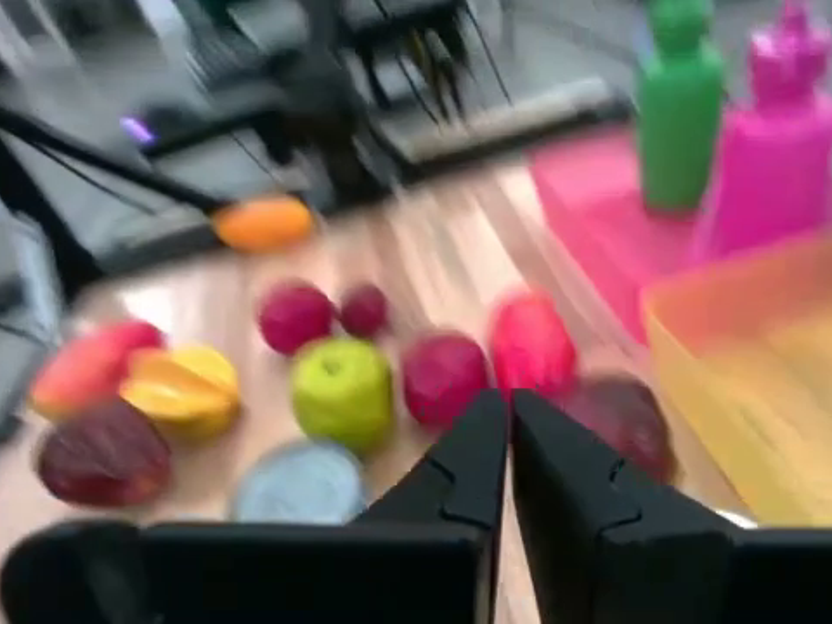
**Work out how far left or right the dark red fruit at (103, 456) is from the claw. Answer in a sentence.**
It's 25.0 cm left.

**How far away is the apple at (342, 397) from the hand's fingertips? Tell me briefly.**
roughly 27.7 cm

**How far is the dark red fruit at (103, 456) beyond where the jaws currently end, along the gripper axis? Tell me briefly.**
Roughly 22.4 cm ahead of the tips.

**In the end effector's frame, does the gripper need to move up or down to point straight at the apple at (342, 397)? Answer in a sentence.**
It's down in the gripper's frame.

